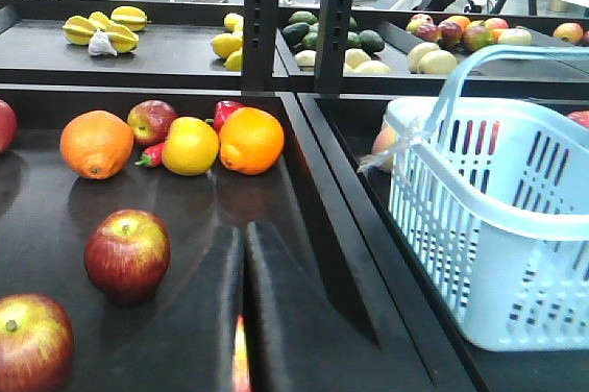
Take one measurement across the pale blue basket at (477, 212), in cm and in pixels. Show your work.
Physical size ≈ 25.5 cm
Edge pixels: (477, 52), (477, 346)
Size in pixels = 346 - 52 = 294 px
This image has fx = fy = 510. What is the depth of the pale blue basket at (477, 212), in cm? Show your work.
Distance = focal length · physical size / size in pixels = 510 · 25.5 / 294 = 44.2 cm
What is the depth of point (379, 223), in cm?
51.9
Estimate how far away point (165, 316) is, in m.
0.080
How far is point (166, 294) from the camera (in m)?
0.502
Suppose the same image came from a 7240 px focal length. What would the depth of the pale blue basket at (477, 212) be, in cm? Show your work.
Distance = focal length · physical size / size in pixels = 7240 · 25.5 / 294 = 628.0 cm
